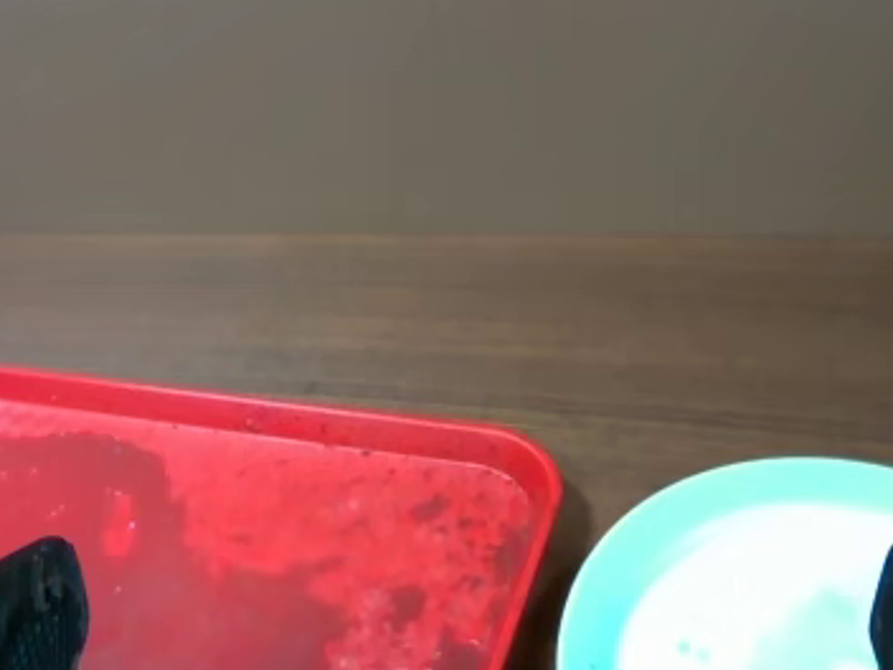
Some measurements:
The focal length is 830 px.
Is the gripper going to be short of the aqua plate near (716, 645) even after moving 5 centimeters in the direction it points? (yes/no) yes
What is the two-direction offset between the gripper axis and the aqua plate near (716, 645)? Shift 0.080 meters to the right and 0.160 meters down.
